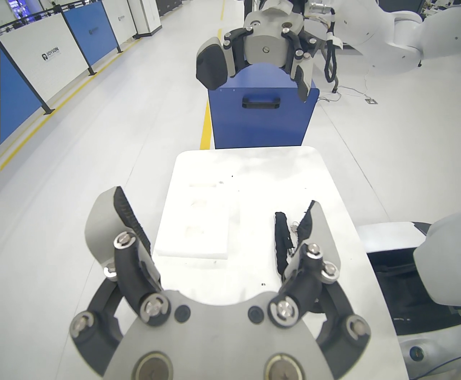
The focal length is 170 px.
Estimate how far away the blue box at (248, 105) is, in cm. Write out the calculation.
Real span: about 40.1 cm
Opposite edges: (210, 107), (315, 103)
Span in pixels = sqrt((315 - 210)^2 + (107 - 103)^2) = 105 px
Distance = focal length * real span / span in pixels = 170 * 40.1 / 105 = 64.9 cm
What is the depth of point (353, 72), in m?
2.523
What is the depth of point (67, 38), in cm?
270.1
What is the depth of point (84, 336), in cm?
5.6
